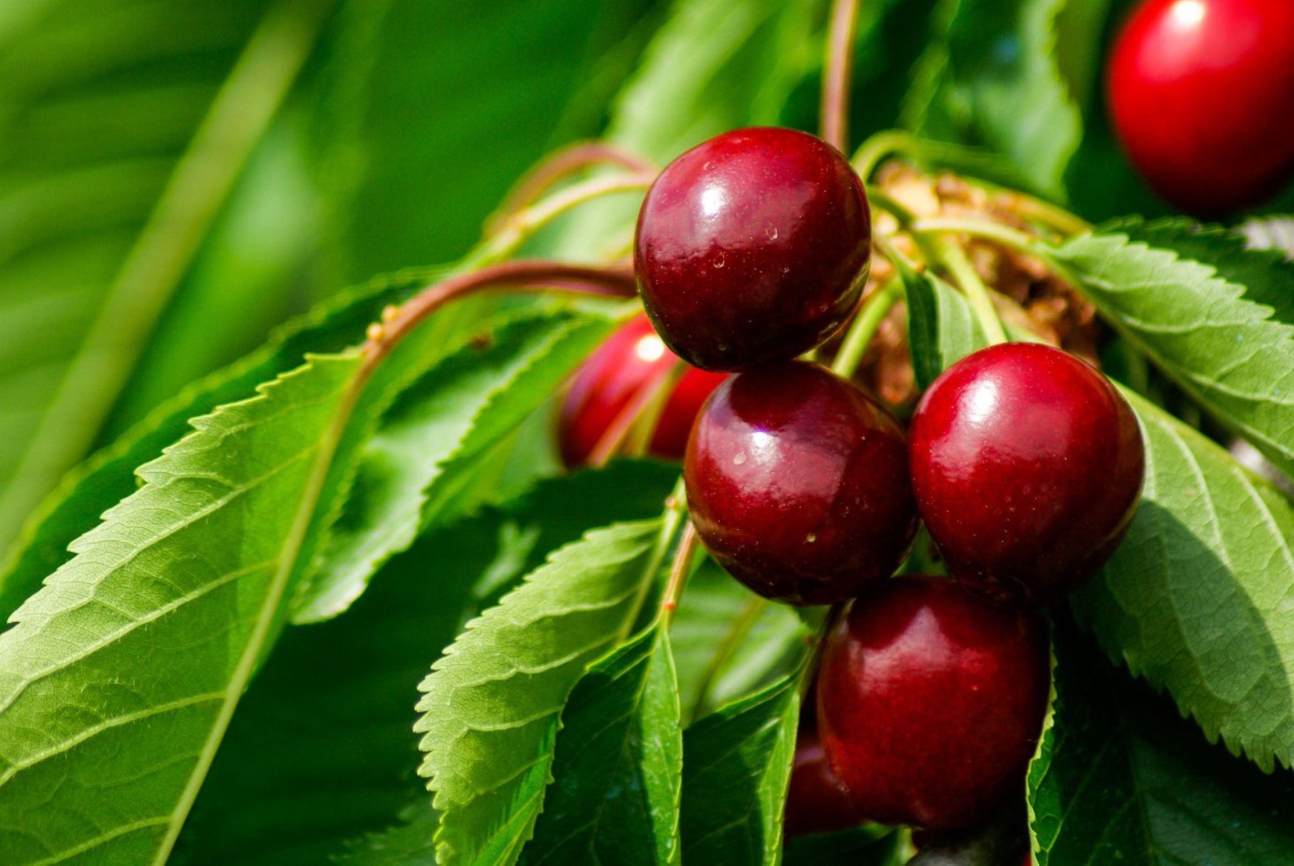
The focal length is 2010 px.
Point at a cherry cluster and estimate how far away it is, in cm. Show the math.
Pixel: (863, 480)
Endpoints: (692, 149), (1019, 786)
Apparent size = √((1019 - 692)² + (786 - 149)²) = 716 px
Physical size ≈ 7.0 cm
Distance from the camera = focal length · physical size / apparent size = 2010 · 7.0 / 716 = 19.7 cm
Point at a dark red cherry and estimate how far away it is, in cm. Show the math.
Pixel: (1025, 470)
Endpoints: (1007, 343), (1043, 602)
Apparent size = √((1043 - 1007)² + (602 - 343)²) = 261 px
Physical size ≈ 2.5 cm
Distance from the camera = focal length · physical size / apparent size = 2010 · 2.5 / 261 = 19.3 cm
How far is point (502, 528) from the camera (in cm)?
24.7
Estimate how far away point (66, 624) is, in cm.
20.7
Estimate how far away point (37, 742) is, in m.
0.20
